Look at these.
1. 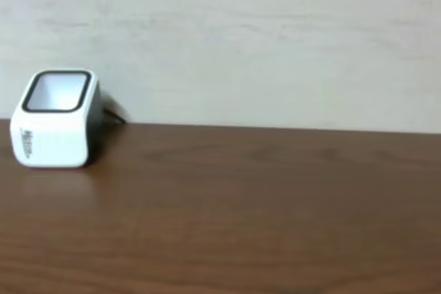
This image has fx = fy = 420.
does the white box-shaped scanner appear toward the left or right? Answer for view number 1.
left
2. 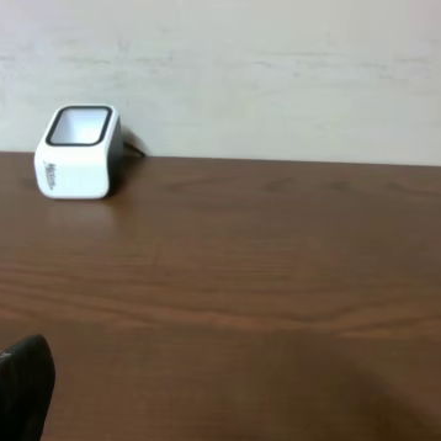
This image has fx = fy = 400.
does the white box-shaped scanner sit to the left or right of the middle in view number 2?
left
